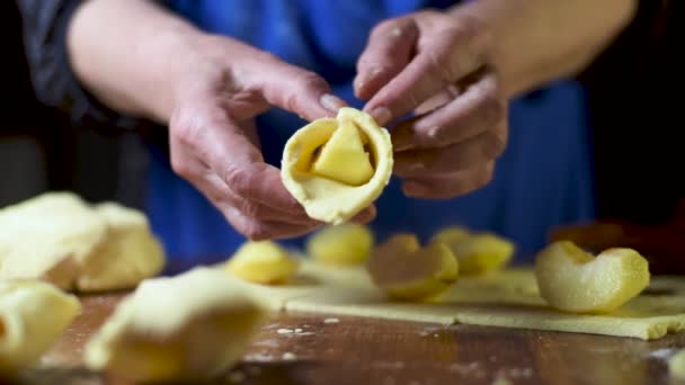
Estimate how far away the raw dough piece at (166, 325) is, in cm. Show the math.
Edges: (97, 330), (267, 318)
Physical size ≈ 7.5 cm
Size in pixels = √((267 − 97)² + (330 − 318)²) = 170 px
Focal length ≈ 1540 px
Distance = focal length × physical size / size in pixels = 1540 × 7.5 / 170 = 67.9 cm
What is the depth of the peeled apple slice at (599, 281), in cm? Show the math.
Edges: (534, 271), (648, 285)
Physical size ≈ 6.2 cm
Size in pixels = √((648 − 534)² + (285 − 271)²) = 115 px
Distance = focal length × physical size / size in pixels = 1540 × 6.2 / 115 = 83.0 cm
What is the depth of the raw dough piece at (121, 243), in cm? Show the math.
Edges: (83, 265), (164, 265)
Physical size ≈ 5.1 cm
Size in pixels = 164 − 83 = 81 px
Distance = focal length × physical size / size in pixels = 1540 × 5.1 / 81 = 97.0 cm
